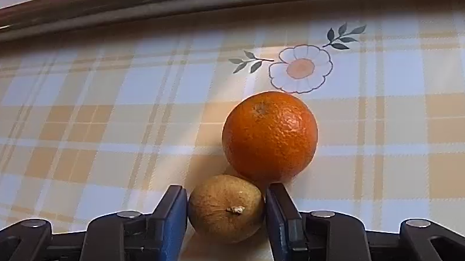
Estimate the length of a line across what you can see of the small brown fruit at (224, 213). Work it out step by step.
Physical size ≈ 2.2 cm
Edge pixels: (216, 240), (235, 177)
Size in the image = √((235 - 216)² + (240 - 177)²) = 66 px
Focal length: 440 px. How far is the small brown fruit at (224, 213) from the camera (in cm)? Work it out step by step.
Depth = focal length · physical size / size in the image = 440 · 2.2 / 66 = 14.7 cm
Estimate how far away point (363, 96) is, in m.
0.202
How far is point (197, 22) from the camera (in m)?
0.274
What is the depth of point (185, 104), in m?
0.237
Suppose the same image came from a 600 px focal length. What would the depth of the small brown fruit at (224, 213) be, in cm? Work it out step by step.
Depth = focal length · physical size / size in the image = 600 · 2.2 / 66 = 20.0 cm
